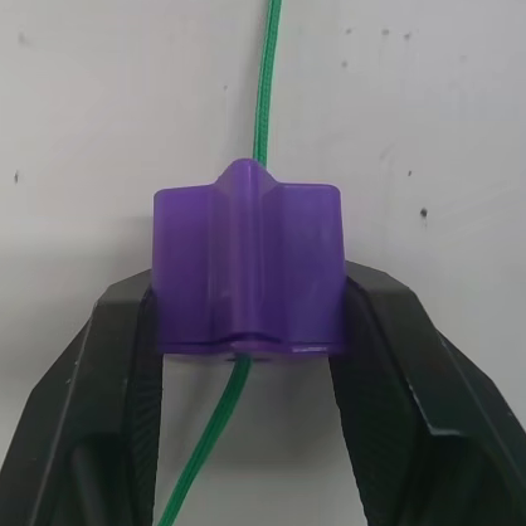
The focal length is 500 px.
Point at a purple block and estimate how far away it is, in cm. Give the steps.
Pixel: (249, 273)
Opposite edges: (248, 160), (248, 352)
Span in the image = 352 - 160 = 192 px
Physical span ≈ 3.1 cm
Depth = focal length · physical span / span in the image = 500 · 3.1 / 192 = 8.1 cm
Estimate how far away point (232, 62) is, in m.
0.121
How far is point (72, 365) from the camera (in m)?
0.068
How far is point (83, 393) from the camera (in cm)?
6.3
